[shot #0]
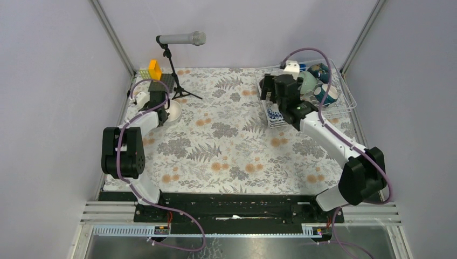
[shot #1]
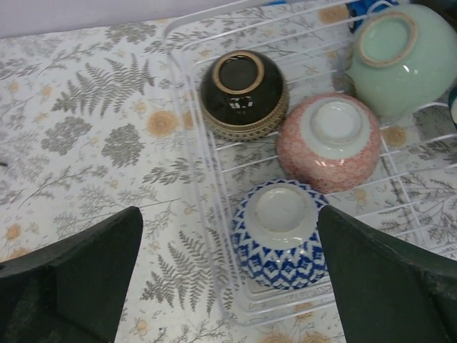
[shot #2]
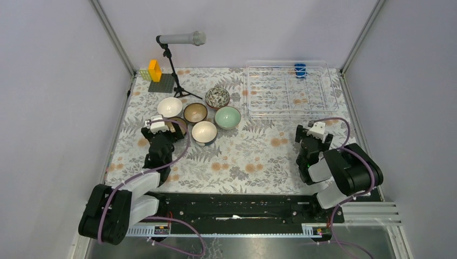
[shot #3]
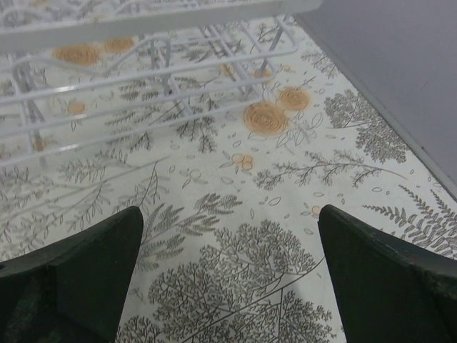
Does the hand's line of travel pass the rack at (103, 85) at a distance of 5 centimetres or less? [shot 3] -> nope
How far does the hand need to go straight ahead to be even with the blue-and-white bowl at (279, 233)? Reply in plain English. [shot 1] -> The fingertips would draw even with the blue-and-white bowl at (279, 233) after a forward move of 5.4 centimetres.
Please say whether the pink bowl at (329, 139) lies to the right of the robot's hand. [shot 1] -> yep
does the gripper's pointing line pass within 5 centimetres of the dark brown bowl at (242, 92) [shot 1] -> nope
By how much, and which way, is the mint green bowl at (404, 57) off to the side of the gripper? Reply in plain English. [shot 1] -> The horizontal offset in the image from the tool tip to the mint green bowl at (404, 57) is 16.4 centimetres right.
